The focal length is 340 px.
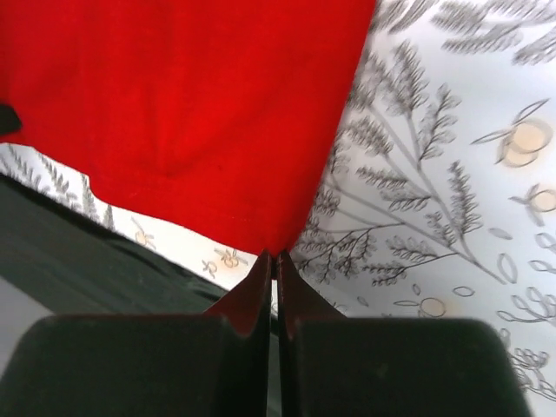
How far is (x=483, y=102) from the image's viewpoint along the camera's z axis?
0.321 ft

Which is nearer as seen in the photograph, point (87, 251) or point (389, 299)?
point (389, 299)

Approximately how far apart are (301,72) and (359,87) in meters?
0.019

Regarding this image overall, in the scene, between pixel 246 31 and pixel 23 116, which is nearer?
pixel 246 31

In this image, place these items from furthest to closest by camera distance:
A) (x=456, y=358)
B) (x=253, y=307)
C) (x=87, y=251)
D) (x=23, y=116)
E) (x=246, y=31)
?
(x=87, y=251) > (x=23, y=116) > (x=246, y=31) > (x=253, y=307) > (x=456, y=358)

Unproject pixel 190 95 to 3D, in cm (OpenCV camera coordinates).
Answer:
(-3.4, -4.5, 13.3)

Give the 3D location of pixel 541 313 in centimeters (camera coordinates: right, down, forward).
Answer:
(8.9, 3.4, 11.4)

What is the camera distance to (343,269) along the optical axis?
14.4 cm

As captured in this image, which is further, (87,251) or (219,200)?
(87,251)

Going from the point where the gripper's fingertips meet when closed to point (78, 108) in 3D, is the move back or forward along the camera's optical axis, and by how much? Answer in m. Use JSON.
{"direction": "forward", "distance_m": 0.021}

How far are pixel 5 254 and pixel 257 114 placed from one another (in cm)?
31.5

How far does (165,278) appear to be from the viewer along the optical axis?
0.208m

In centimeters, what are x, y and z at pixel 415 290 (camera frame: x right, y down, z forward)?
(5.3, 3.0, 13.2)

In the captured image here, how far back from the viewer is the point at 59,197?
0.226 m

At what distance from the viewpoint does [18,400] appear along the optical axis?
0.029 metres

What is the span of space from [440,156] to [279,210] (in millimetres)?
62

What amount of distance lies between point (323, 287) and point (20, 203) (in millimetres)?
244

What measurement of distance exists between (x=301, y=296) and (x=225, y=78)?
0.267 feet

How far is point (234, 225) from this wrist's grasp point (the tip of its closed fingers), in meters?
0.023

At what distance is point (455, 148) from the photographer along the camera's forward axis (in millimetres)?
106

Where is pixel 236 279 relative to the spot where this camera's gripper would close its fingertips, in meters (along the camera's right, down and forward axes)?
(-0.020, 0.016, 0.028)

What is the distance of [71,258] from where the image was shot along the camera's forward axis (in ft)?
0.833

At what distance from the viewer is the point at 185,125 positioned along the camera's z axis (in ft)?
0.456

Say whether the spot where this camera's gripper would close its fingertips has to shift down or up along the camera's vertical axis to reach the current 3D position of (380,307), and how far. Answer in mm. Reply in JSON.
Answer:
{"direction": "down", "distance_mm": 21}

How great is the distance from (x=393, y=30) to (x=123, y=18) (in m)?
0.102

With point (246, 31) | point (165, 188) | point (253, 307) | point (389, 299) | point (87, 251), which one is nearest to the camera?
point (253, 307)

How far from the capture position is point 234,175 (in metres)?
0.140
